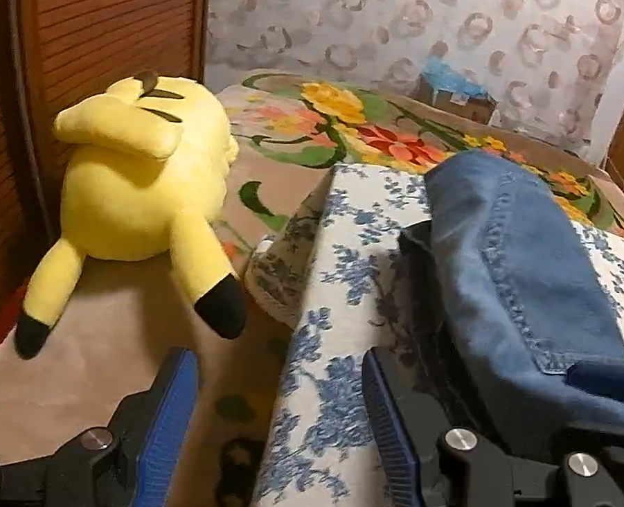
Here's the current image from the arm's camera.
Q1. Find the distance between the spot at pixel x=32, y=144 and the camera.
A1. 0.522 m.

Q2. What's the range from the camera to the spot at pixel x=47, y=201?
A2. 0.589 m.

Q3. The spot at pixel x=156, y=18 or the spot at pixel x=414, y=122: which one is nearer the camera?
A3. The spot at pixel x=156, y=18.

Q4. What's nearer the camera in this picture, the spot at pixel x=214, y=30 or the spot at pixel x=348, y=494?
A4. The spot at pixel x=348, y=494.

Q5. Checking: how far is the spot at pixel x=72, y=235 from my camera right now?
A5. 0.465 m.

